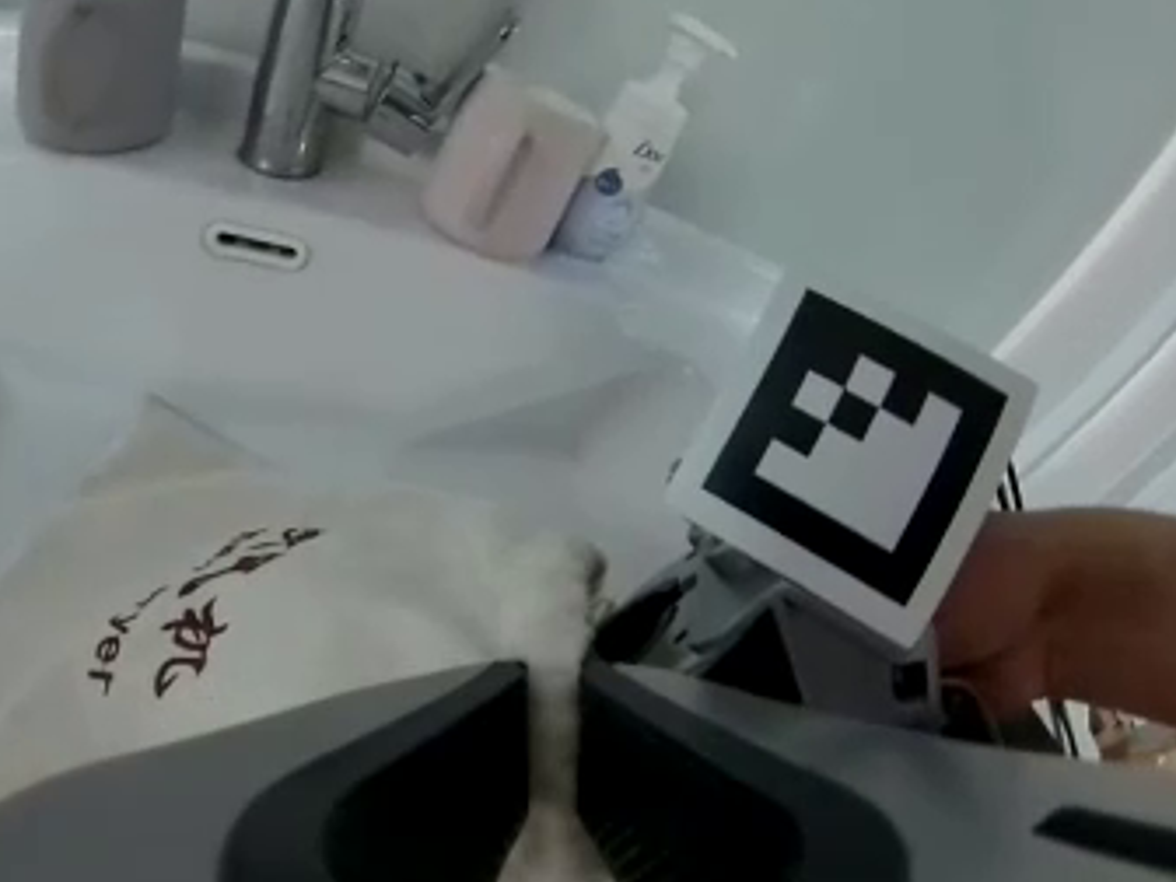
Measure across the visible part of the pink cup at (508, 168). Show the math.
True size ≈ 9.7 cm
Edges: (466, 246), (552, 89)
Size in the image = √((552 − 466)² + (246 − 89)²) = 179 px
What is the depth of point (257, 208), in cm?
24.5
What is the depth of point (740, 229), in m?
0.602
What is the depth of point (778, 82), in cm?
47.9
